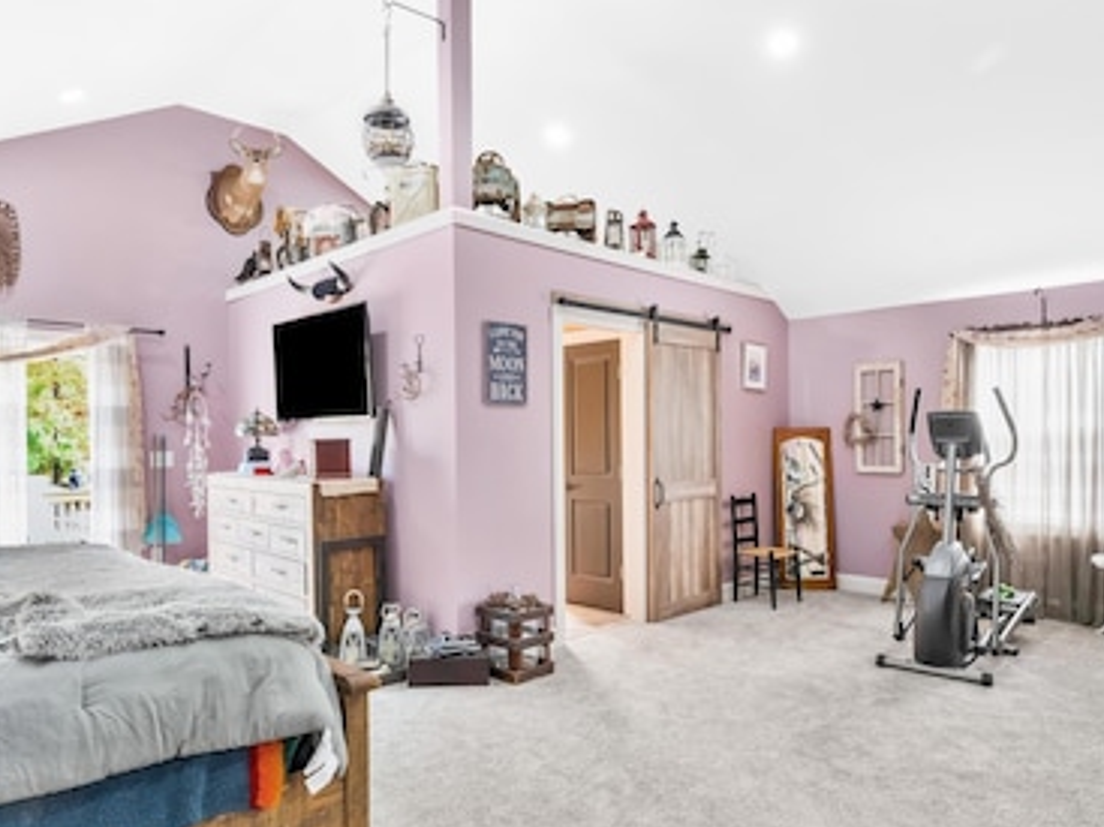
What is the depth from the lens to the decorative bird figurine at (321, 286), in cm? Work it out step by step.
Edges: (294, 291), (348, 273)
Real span parallel to the image plane: about 33.7 cm
Span in pixels = sqrt((348 - 294)^2 + (291 - 273)^2) = 57 px
Focal length: about 820 px
Distance = focal length * real span / span in pixels = 820 * 33.7 / 57 = 484.8 cm
